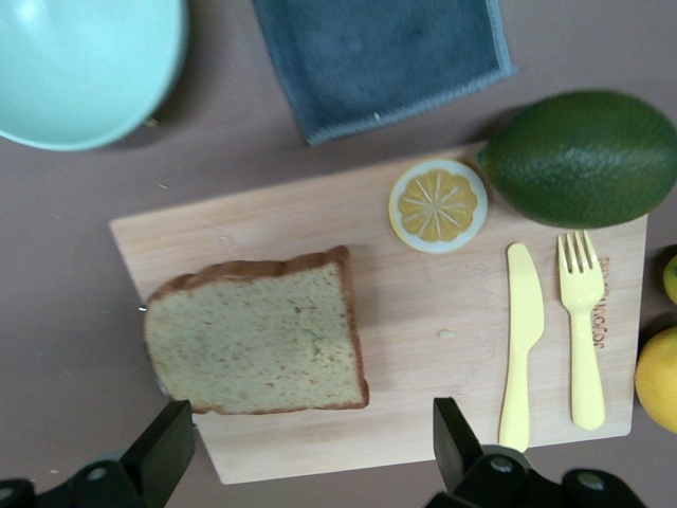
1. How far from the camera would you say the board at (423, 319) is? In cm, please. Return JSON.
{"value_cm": 27.9}
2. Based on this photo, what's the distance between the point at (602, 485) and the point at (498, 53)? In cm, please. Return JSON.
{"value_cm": 20.8}
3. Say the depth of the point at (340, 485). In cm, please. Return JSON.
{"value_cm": 35.2}
